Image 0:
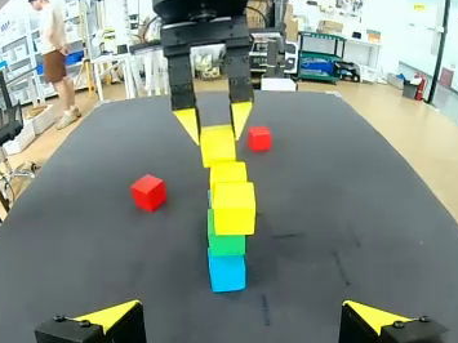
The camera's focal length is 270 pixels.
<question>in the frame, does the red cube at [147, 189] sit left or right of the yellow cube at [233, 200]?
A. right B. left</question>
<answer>B.</answer>
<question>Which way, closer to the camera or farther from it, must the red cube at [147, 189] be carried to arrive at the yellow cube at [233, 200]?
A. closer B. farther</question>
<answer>A.</answer>
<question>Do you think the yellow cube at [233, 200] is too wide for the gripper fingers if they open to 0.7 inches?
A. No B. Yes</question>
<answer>B.</answer>
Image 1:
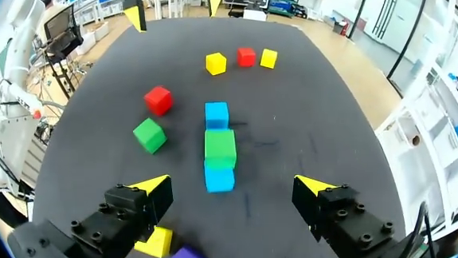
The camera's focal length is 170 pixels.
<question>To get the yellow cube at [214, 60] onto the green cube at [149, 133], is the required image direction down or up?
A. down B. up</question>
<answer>A.</answer>
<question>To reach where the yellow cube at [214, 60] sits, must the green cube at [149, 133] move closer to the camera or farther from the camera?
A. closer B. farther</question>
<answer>B.</answer>
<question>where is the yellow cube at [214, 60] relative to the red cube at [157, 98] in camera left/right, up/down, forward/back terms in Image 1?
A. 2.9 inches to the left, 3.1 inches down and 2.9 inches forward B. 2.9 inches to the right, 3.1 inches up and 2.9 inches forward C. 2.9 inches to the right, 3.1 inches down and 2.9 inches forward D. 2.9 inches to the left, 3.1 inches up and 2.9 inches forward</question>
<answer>B.</answer>
